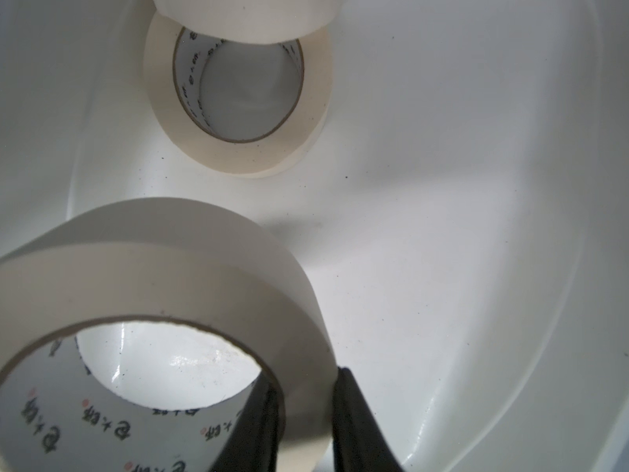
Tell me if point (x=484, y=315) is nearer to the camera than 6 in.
No
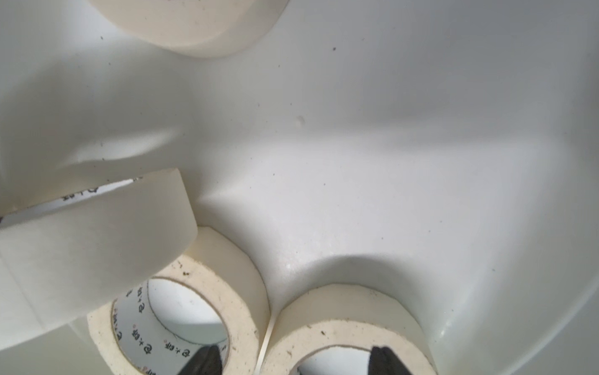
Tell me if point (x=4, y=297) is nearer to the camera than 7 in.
Yes
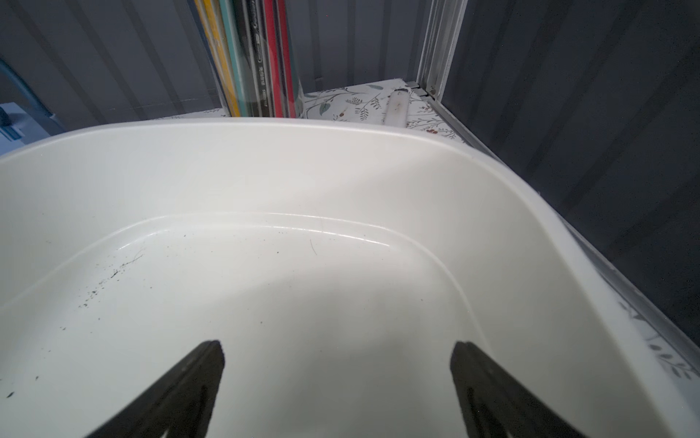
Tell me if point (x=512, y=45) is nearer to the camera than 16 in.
Yes
